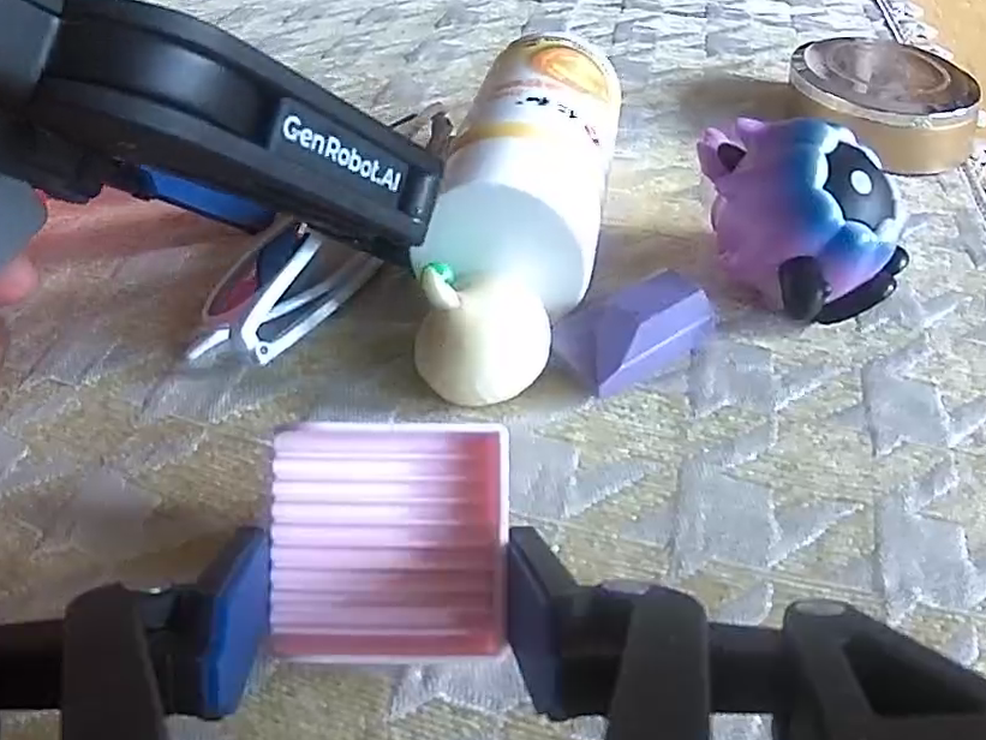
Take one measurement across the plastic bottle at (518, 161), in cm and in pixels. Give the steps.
Actual size ≈ 3.9 cm
Edges: (455, 140), (604, 191)
Apparent size = sqrt((604 - 455)^2 + (191 - 140)^2) = 157 px
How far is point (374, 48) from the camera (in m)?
0.40
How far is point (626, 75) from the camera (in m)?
0.35
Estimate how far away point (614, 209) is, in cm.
26.9
